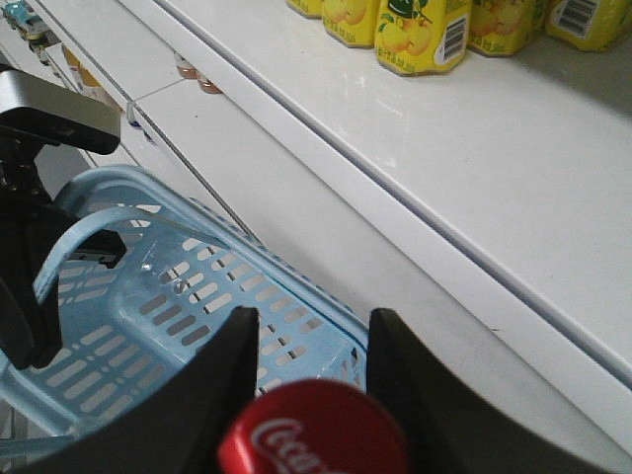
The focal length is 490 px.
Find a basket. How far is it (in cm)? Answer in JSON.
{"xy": [136, 320], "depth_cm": 49.3}
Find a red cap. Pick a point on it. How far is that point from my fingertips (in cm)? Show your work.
Where the fingertips would meet: pixel (315, 344), depth: about 12.0 cm
Red cap: pixel (310, 427), depth: about 6.9 cm
Ahead = object depth - fingertip depth = 6.9 - 12.0 = -5.1 cm
Right of the fingertips: about -0.1 cm
Down from the fingertips: about -0.1 cm
Distance = sqrt(ahead^2 + right^2 + down^2) = sqrt((-5.1)^2 + (-0.1)^2 + (-0.1)^2) = 5.1 cm
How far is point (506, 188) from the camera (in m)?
0.301
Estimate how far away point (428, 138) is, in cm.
33.3
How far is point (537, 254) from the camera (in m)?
0.269
